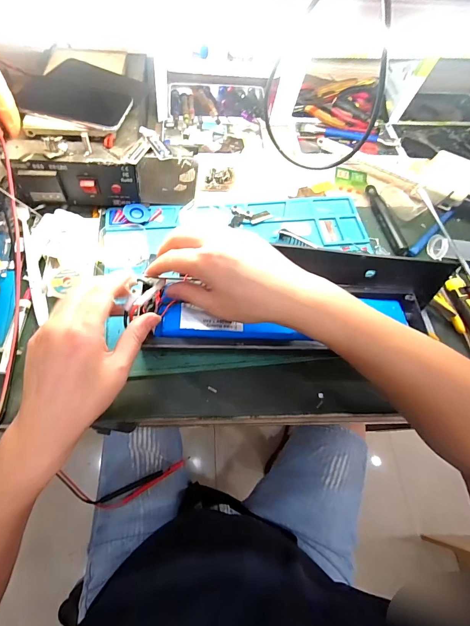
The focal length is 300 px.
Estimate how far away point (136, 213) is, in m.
0.430
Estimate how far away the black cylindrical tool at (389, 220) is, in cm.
45.7
